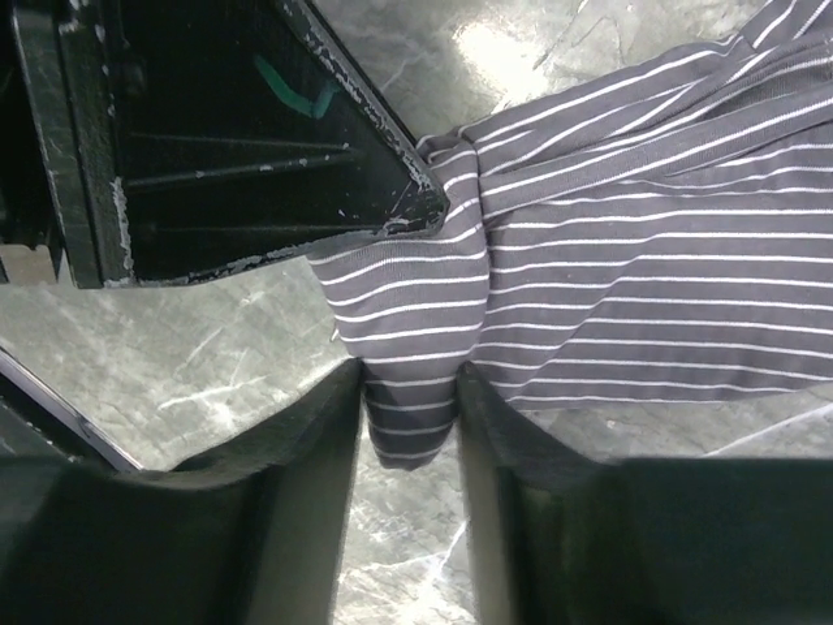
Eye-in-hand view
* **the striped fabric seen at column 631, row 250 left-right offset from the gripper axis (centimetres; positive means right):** 6
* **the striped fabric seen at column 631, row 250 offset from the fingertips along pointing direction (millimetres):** 24
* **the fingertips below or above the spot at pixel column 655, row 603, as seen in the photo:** above
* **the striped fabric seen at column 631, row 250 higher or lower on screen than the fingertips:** higher
